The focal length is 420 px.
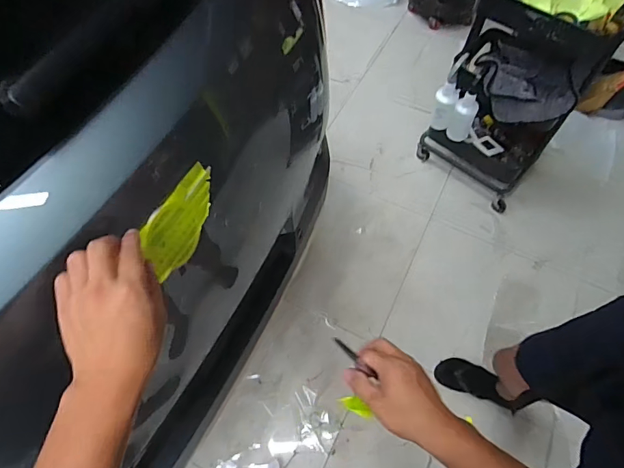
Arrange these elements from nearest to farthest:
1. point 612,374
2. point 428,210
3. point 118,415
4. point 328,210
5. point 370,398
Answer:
1. point 118,415
2. point 370,398
3. point 612,374
4. point 328,210
5. point 428,210

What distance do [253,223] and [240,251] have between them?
0.219 ft

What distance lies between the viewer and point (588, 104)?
2136 mm

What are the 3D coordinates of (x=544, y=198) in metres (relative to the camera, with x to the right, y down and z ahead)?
(0.934, -0.143, 1.719)

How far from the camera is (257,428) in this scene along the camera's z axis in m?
1.275

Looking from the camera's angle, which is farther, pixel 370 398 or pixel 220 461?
pixel 220 461

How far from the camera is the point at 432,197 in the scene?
1.814m

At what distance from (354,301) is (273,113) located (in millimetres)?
842

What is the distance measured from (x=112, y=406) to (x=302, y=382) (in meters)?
1.079

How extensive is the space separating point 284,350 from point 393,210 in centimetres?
68.6

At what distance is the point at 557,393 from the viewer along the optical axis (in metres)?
0.706

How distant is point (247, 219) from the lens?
89.2 cm

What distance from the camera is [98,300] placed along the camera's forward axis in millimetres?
334

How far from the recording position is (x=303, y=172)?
940 millimetres

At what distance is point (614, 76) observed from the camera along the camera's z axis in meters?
2.078

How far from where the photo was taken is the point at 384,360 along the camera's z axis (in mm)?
463

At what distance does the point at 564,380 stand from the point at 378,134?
4.467ft

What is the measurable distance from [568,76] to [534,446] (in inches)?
43.43

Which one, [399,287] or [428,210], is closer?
[399,287]

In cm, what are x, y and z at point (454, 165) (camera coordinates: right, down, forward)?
(58.8, -28.4, 175.5)

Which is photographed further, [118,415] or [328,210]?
[328,210]

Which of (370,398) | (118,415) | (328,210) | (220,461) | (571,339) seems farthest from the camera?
(328,210)

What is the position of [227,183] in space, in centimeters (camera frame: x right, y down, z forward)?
(-17.7, -10.6, 86.4)
